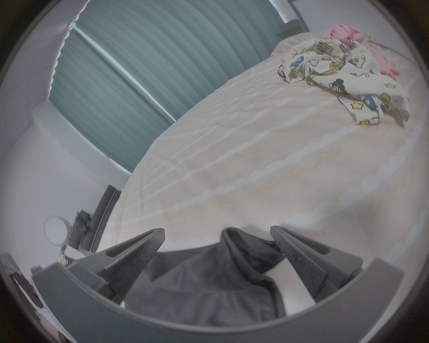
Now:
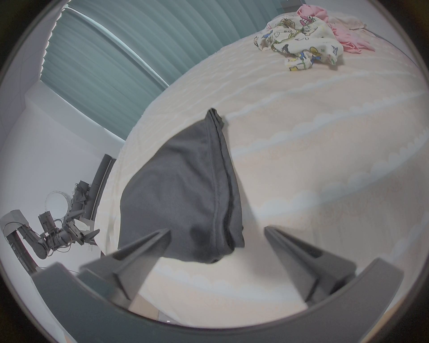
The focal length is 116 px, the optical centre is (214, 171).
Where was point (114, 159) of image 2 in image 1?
[118, 191]
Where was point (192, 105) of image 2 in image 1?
[212, 164]
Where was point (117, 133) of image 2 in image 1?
[123, 165]
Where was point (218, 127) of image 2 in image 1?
hidden
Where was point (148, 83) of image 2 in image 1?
[154, 117]
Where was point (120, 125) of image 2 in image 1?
[126, 157]
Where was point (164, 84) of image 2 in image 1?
[170, 118]
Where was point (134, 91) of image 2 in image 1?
[140, 124]
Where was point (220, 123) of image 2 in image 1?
hidden
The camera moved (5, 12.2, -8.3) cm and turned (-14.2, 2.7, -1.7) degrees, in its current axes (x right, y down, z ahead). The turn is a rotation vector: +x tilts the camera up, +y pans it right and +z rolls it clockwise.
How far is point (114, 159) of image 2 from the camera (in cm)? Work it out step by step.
Match in image 1: (118, 191)
Lens distortion: too large to triangulate
Estimated depth: about 175.7 cm
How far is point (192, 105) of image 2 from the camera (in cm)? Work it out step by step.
Match in image 1: (212, 164)
Lens distortion: too large to triangulate
Estimated depth: about 30.9 cm
